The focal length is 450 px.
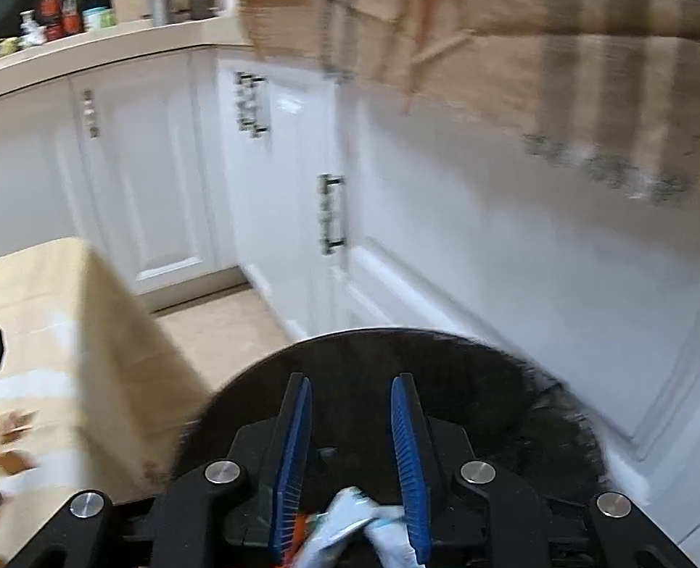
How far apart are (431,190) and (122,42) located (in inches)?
33.17

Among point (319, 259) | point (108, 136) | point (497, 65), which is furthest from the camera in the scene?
point (108, 136)

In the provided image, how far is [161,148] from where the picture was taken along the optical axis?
1014 millimetres

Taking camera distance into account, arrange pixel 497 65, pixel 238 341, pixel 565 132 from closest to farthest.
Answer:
pixel 565 132 → pixel 497 65 → pixel 238 341

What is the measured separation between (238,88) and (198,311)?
0.716 m

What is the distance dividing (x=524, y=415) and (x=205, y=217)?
106.1 cm

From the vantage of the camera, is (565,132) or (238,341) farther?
(238,341)

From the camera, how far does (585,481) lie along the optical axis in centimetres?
23.9

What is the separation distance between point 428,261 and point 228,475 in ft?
1.383

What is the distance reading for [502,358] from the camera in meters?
0.327

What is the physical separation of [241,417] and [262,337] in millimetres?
878

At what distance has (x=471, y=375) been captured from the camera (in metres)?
0.347

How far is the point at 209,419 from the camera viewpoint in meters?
0.294

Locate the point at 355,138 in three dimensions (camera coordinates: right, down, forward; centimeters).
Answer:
(0.6, -17.8, 52.7)

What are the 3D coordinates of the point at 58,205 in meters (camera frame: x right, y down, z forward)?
(-0.728, -0.193, 0.933)

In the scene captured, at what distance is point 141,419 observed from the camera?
15.10 inches

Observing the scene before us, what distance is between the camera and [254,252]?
1.107 meters

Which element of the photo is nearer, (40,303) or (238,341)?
(40,303)

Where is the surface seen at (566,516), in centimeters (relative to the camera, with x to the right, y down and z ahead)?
(4.0, 4.3, 6.8)

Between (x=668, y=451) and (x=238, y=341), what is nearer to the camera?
(x=668, y=451)

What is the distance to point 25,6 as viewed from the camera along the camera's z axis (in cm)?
100.6

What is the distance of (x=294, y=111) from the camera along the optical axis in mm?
656

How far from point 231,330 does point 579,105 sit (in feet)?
3.670
